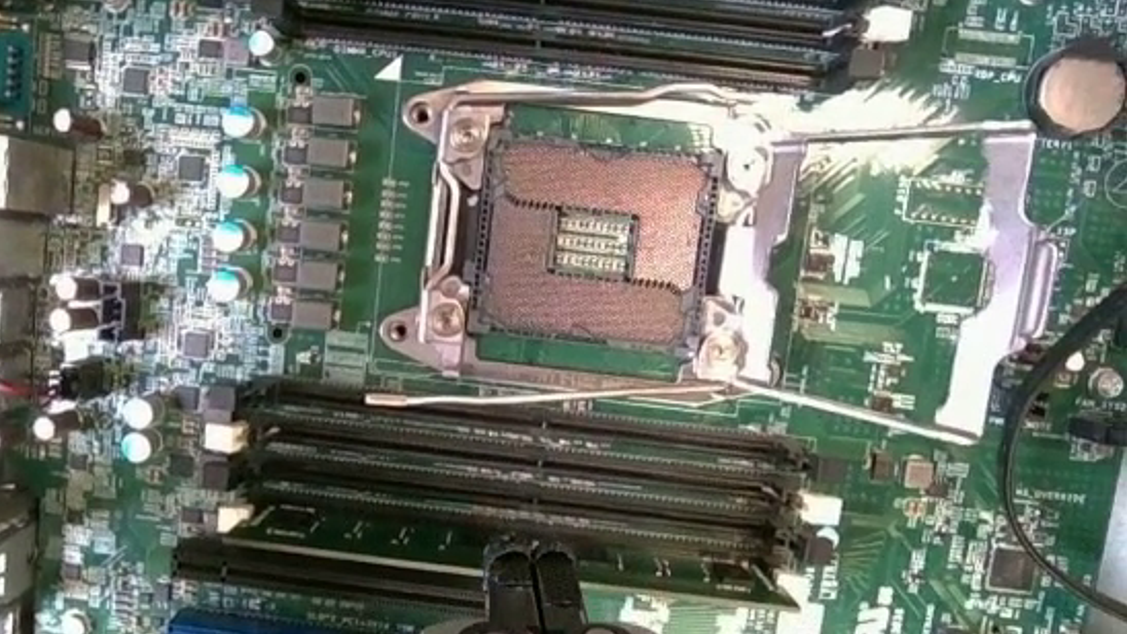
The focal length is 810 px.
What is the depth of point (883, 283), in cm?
20.6
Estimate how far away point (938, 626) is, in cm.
21.5
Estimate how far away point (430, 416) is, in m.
0.214
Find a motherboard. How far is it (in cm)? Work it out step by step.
Location: (749, 175)
Opposite edges: (33, 300), (1097, 300)
Span in pixels = 1097 - 33 = 1064 px
Real span: about 27.8 cm
Depth = focal length * real span / span in pixels = 810 * 27.8 / 1064 = 21.2 cm
